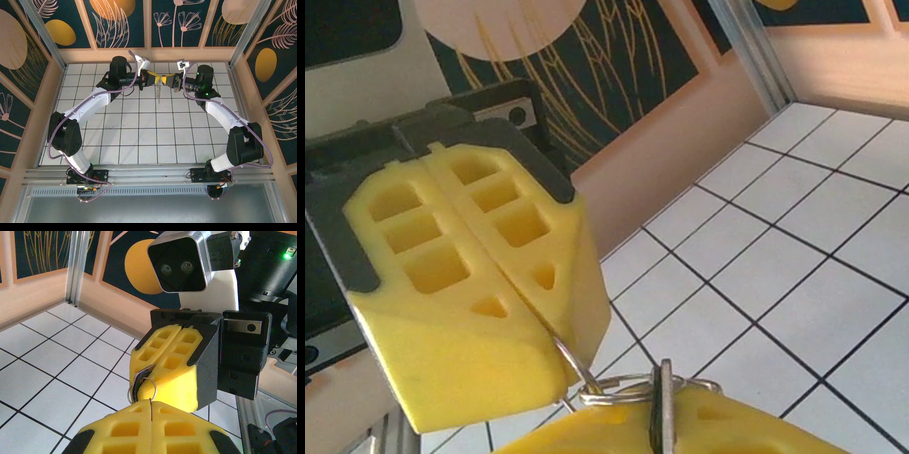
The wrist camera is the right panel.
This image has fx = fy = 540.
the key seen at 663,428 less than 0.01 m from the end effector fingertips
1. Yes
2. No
2

